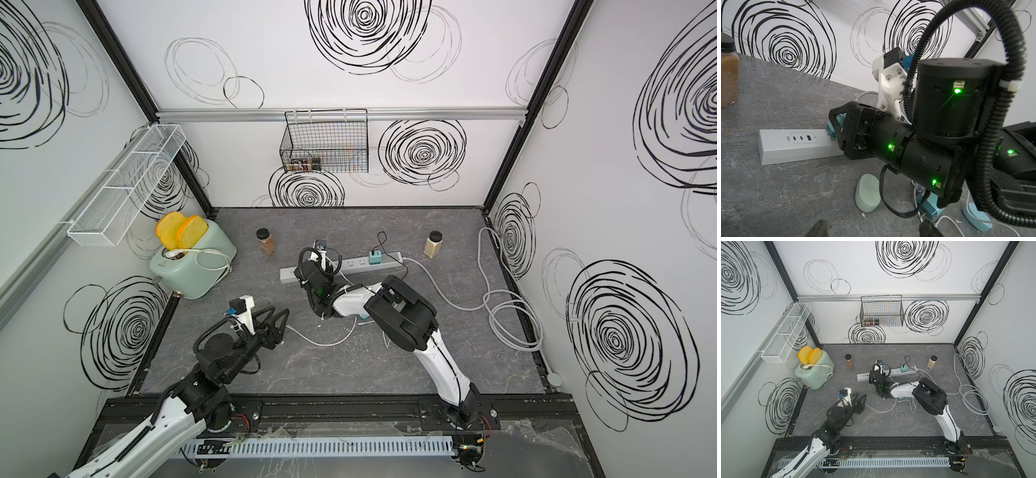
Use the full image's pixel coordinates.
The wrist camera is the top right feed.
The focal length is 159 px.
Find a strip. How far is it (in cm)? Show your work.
Pixel: (793, 146)
Edges: (798, 129), (802, 160)
Apparent span = √((802 - 798)² + (160 - 129)²) = 31 px
Physical span ≈ 5.1 cm
Distance from the camera = focal length × physical span / apparent span = 159 × 5.1 / 31 = 26.2 cm
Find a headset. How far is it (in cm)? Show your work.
Pixel: (868, 195)
Edges: (855, 194), (879, 191)
Apparent span = √((879 - 855)² + (194 - 191)²) = 24 px
Physical span ≈ 4.0 cm
Distance from the camera = focal length × physical span / apparent span = 159 × 4.0 / 24 = 26.5 cm
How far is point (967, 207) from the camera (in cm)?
36.5
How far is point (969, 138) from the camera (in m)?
0.122
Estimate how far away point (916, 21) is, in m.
0.613
